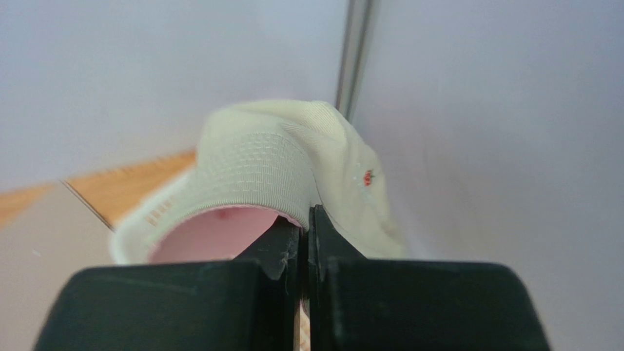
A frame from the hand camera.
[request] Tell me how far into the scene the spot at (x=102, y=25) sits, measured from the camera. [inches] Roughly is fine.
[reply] 13 in
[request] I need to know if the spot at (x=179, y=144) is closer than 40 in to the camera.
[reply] yes
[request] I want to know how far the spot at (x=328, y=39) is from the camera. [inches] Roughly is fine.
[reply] 17 in
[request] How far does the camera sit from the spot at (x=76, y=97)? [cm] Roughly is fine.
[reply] 39 cm
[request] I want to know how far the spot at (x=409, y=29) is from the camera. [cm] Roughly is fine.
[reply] 33 cm
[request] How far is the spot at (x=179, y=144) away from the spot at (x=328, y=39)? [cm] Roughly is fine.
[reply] 31 cm
